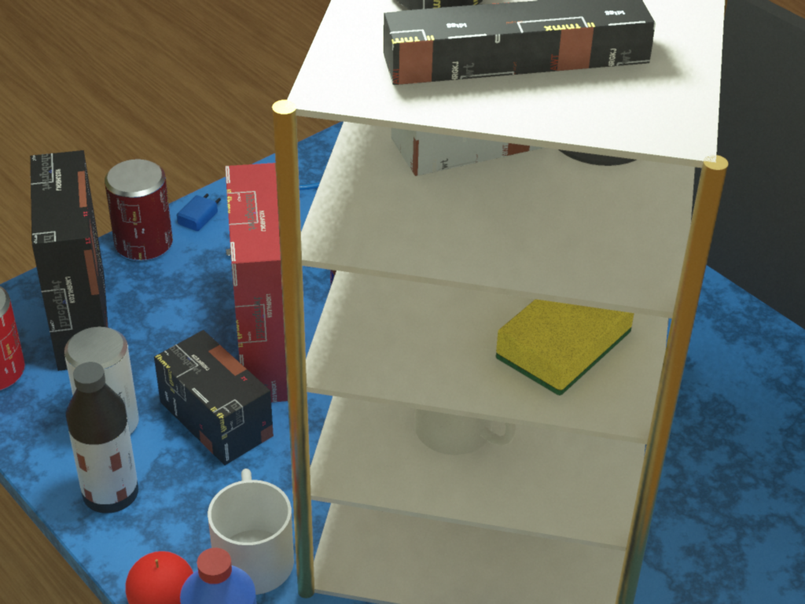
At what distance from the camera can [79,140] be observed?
326.5 centimetres

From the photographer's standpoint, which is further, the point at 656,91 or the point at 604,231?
the point at 604,231

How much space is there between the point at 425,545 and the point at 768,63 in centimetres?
65.4

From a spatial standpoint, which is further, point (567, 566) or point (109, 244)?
point (109, 244)

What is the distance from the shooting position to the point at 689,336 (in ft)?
3.629

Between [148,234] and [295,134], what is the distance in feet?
2.493

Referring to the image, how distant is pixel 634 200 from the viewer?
1.200 m

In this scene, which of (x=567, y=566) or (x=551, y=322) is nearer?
(x=551, y=322)

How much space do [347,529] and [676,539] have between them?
0.343 m

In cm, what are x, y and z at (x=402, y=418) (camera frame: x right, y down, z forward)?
(0.0, 11.4, 140.8)

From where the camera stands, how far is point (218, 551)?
1.273 meters

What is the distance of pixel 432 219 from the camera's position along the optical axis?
1.177m

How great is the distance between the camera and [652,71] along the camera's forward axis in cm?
108.4

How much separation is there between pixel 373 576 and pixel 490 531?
0.135 metres

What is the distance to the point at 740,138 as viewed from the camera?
167.5cm

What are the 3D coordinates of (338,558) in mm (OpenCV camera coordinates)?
(-65, 262, 1460)

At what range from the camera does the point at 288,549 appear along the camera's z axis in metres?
1.425
